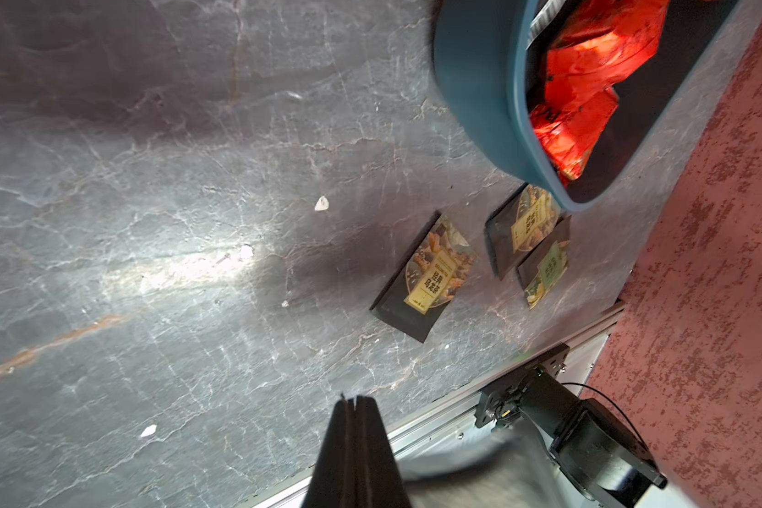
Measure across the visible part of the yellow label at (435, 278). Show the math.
Real span ≈ 4.9 cm
Edges: (415, 308), (450, 257)
Apparent span = √((450 - 415)² + (308 - 257)²) = 62 px
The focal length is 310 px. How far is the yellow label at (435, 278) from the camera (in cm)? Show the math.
Depth = focal length × real span / apparent span = 310 × 4.9 / 62 = 24.5 cm
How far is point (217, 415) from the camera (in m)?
0.200
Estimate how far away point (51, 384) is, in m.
0.143
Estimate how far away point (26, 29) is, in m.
0.098
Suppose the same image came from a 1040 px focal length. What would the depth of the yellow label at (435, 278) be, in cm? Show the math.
Depth = focal length × real span / apparent span = 1040 × 4.9 / 62 = 82.2 cm
